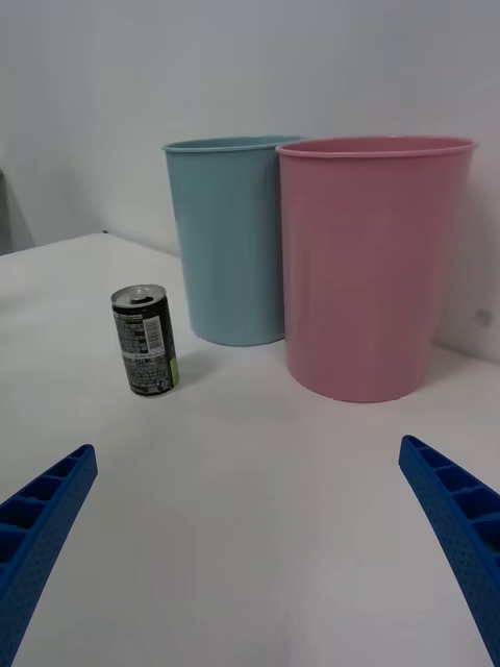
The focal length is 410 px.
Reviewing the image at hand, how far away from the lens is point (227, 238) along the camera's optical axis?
0.431 metres

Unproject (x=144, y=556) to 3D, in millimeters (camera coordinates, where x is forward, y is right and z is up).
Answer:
(267, -67, -144)

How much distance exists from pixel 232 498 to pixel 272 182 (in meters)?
0.295

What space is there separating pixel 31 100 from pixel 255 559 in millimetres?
1254

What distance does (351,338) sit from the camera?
36.1cm

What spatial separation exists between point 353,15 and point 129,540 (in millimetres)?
527

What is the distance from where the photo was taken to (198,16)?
1.854ft

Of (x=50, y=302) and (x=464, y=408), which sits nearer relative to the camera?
(x=464, y=408)

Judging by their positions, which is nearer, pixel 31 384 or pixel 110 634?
pixel 110 634

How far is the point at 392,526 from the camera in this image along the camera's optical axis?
27.6 centimetres

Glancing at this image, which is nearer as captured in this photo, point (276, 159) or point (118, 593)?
point (118, 593)

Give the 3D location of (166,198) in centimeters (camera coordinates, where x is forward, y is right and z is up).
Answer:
(78.2, -15.2, 26.4)

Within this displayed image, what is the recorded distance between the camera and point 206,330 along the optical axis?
1.656 ft

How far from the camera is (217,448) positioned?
0.350m

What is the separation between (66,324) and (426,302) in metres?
0.463

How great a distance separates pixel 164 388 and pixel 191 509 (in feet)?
0.479

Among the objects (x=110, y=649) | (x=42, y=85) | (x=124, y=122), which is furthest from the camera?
(x=42, y=85)

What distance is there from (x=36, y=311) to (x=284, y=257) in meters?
0.425

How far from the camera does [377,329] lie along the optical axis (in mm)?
352

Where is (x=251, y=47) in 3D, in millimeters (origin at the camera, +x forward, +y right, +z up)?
(521, 8, 372)

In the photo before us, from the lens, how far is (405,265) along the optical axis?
32.4cm

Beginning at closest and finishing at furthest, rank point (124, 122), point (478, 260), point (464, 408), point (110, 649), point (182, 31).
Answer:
point (110, 649)
point (464, 408)
point (478, 260)
point (182, 31)
point (124, 122)

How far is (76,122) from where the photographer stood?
0.931 metres
